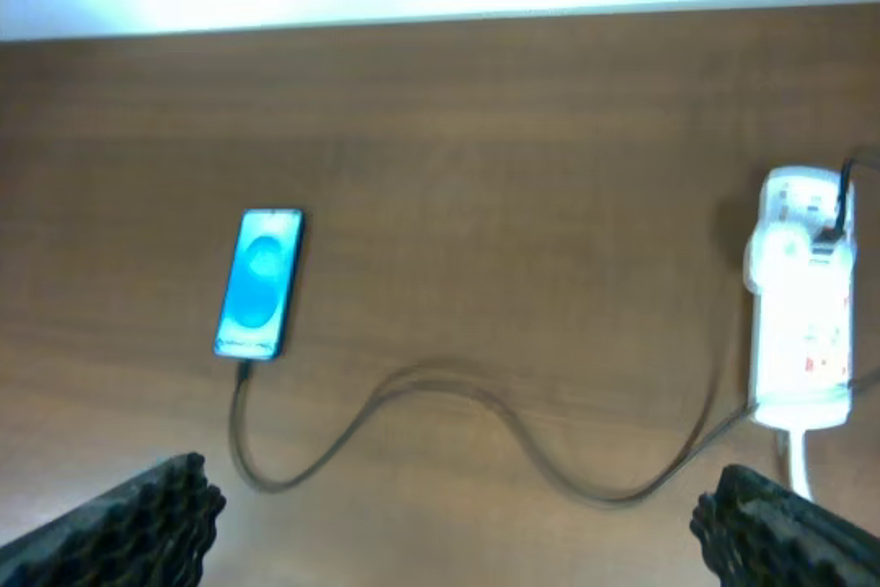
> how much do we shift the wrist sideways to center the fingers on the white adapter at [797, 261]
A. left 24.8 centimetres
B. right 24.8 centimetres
B.
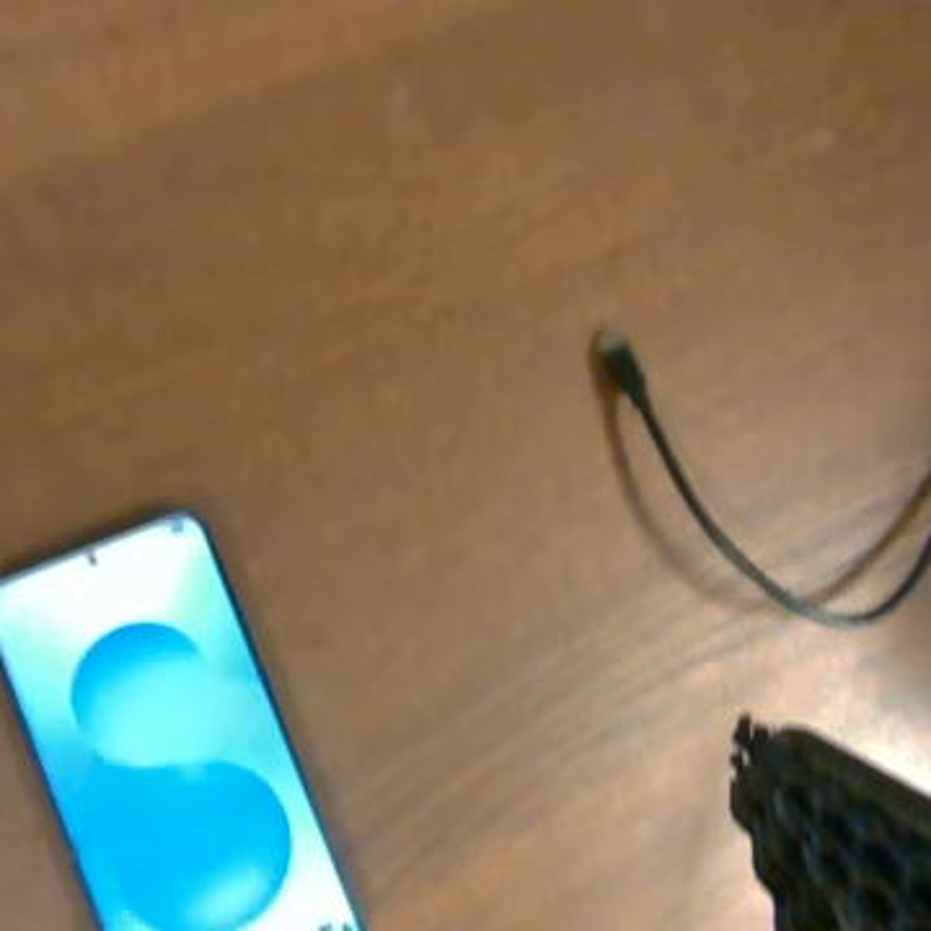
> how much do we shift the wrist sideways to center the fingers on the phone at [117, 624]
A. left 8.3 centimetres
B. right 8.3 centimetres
A.
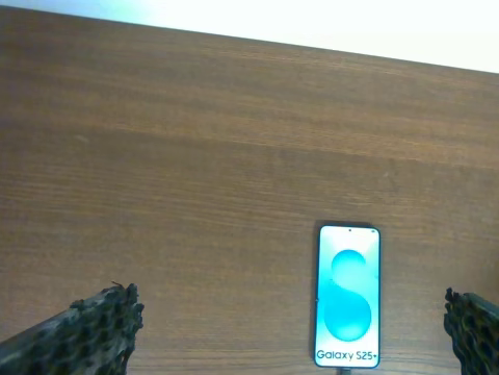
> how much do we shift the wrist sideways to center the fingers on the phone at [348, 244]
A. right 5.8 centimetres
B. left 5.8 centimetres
A.
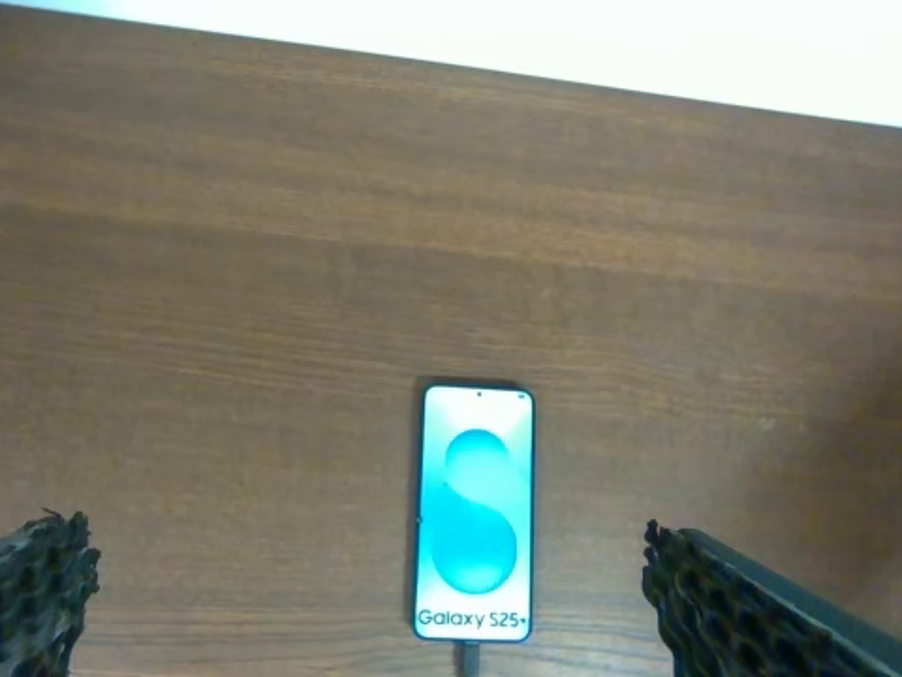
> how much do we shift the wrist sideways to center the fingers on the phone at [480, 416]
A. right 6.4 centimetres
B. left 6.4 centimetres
A.
